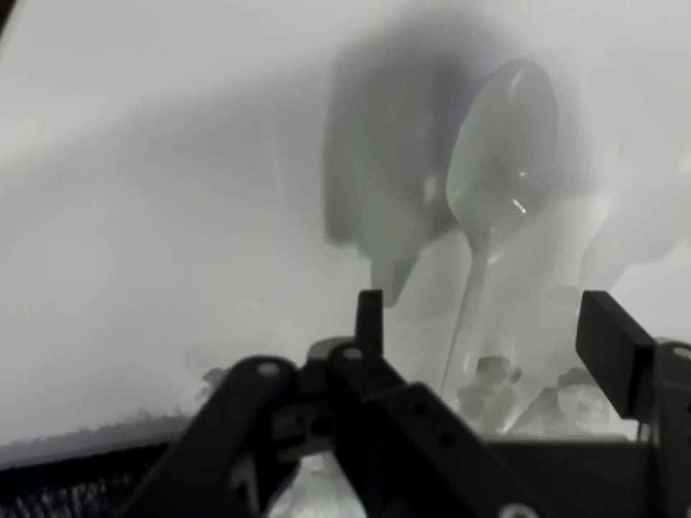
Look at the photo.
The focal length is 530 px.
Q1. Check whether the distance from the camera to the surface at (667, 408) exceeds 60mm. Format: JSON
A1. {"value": true}

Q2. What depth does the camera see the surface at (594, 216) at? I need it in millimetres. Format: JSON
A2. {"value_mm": 162}

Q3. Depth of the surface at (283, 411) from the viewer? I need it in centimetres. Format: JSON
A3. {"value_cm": 11.1}

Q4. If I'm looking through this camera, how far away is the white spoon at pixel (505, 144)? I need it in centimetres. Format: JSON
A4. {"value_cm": 15.4}

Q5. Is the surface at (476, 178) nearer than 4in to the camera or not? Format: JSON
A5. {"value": false}

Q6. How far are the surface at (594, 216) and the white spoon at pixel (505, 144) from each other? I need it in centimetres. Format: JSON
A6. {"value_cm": 3.8}

